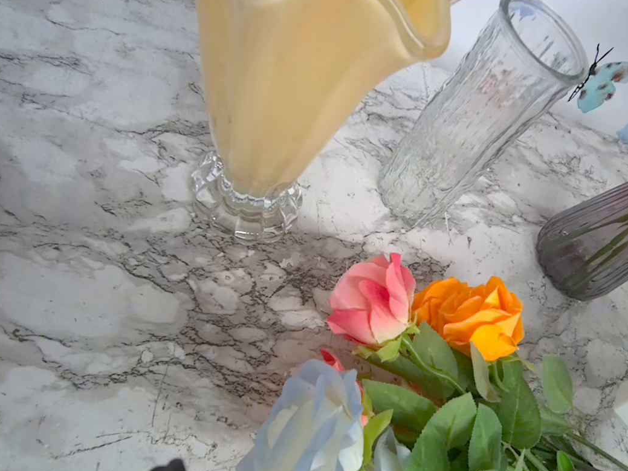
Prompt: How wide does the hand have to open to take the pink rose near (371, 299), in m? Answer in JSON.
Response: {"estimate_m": 0.051}

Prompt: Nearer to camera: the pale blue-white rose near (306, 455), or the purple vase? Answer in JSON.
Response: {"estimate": "pale blue-white rose"}

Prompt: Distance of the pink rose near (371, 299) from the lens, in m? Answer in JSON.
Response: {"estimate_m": 0.258}

